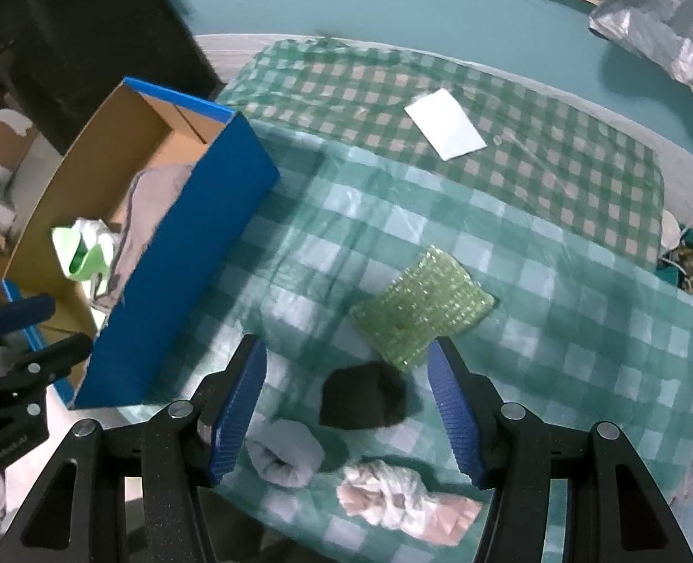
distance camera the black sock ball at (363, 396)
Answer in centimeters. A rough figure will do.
Approximately 26cm.
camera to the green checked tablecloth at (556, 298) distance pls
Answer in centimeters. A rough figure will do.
28cm.
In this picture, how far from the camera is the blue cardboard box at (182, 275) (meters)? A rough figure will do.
About 0.29m from the camera.
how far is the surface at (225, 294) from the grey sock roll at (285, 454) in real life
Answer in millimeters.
~169mm
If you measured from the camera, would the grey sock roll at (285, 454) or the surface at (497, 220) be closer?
The grey sock roll at (285, 454), by the look of it.
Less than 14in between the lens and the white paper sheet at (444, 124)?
no
